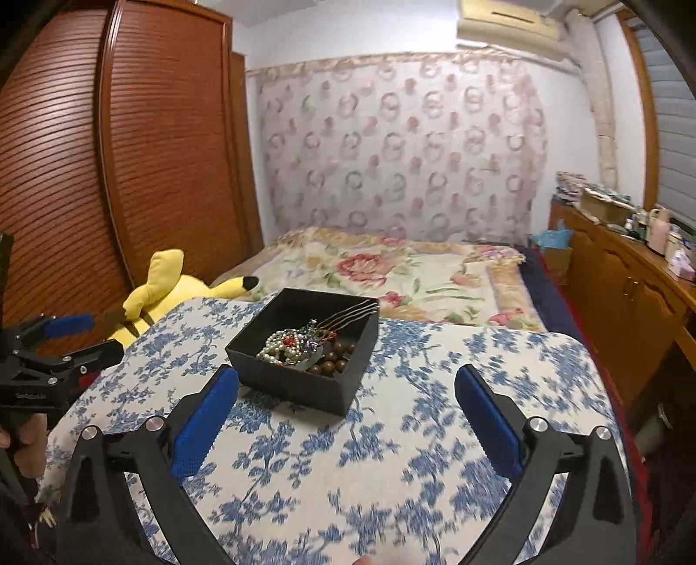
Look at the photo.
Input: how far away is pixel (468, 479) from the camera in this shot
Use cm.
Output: 16.4
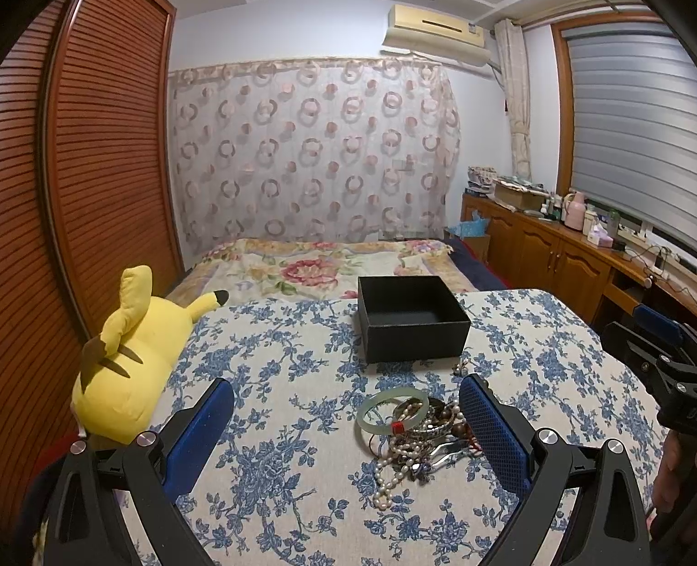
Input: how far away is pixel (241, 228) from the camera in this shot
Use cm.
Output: 211.6
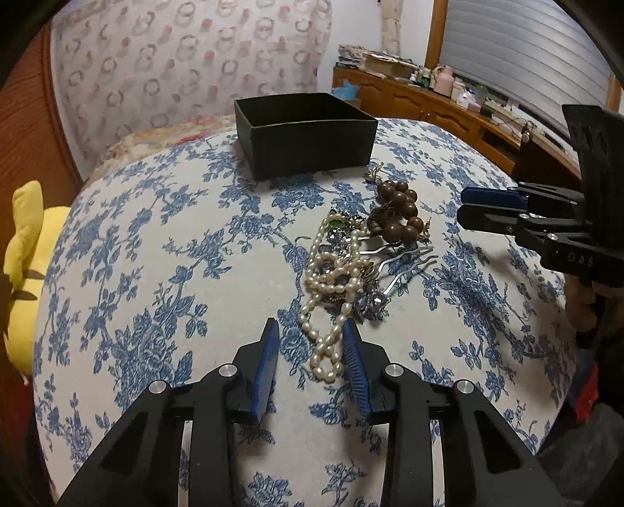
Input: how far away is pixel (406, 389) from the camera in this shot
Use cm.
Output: 6.6
